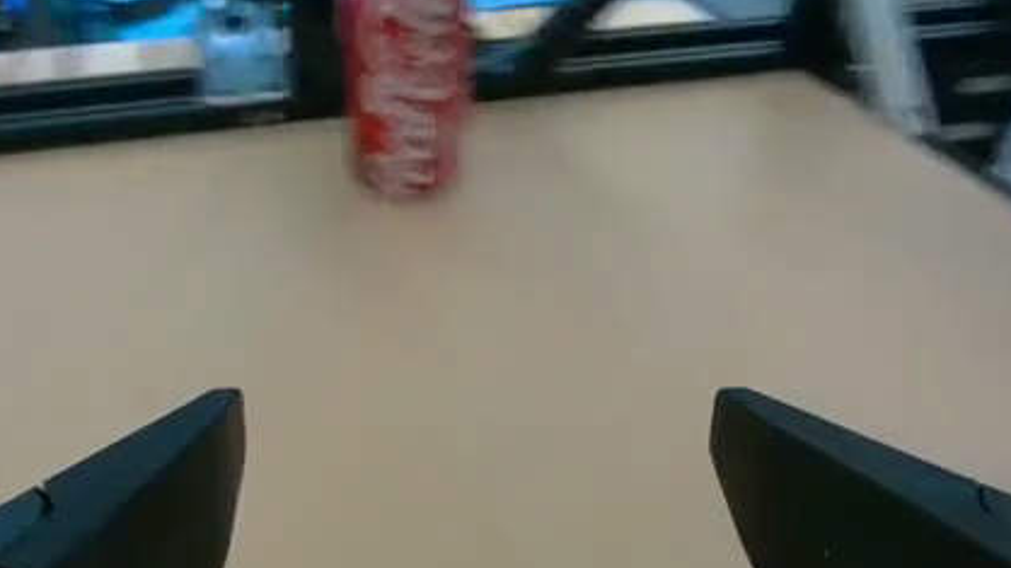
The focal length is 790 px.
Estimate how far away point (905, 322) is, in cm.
38.3
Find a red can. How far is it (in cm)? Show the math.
Location: (407, 37)
Edges: (347, 76), (470, 65)
Size in pixels = sqrt((470 - 347)^2 + (76 - 65)^2) = 123 px
True size ≈ 6.6 cm
Depth = focal length * true size / size in pixels = 790 * 6.6 / 123 = 42.4 cm
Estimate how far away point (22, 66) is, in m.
0.562
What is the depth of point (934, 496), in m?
0.072
